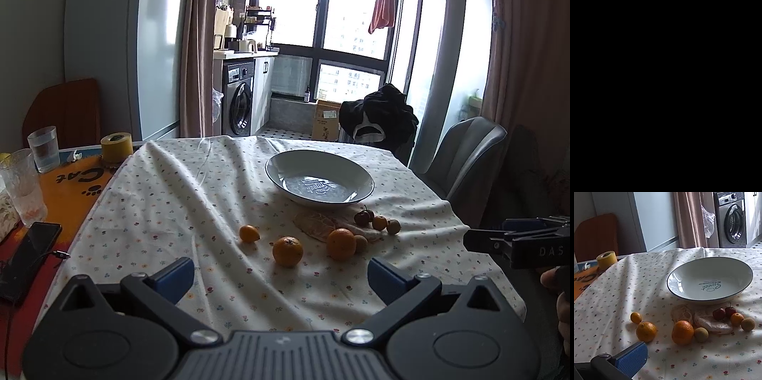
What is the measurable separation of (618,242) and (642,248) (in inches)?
10.31

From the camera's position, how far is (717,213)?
173.8cm

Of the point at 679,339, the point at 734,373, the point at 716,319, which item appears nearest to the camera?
the point at 734,373

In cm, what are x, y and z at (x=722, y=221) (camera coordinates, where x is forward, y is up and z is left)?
(180.9, 63.7, -50.8)

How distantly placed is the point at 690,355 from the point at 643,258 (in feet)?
1.688

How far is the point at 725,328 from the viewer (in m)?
0.337

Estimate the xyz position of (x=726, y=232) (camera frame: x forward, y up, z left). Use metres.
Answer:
(1.906, 0.552, -0.579)

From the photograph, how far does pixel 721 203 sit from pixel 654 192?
2.664ft

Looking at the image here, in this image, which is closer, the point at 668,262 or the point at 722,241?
the point at 668,262

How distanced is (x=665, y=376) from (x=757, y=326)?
0.623 feet

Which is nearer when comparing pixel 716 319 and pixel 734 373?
pixel 734 373

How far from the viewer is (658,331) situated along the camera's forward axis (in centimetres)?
39.4

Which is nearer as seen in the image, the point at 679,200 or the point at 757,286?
the point at 757,286

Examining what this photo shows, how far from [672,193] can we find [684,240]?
0.372 m

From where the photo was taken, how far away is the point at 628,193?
44.37 inches

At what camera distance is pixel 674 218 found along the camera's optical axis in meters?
1.406

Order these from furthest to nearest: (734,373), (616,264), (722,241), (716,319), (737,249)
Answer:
(722,241), (616,264), (737,249), (716,319), (734,373)

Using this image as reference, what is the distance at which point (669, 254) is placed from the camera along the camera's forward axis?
0.745 m

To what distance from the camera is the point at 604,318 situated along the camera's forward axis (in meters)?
0.475

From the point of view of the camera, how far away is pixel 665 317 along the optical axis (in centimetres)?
42.6

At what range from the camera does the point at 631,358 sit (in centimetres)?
10.9

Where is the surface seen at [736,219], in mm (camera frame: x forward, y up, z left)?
(1979, 739, -716)

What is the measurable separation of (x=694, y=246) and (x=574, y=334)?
48.04 inches
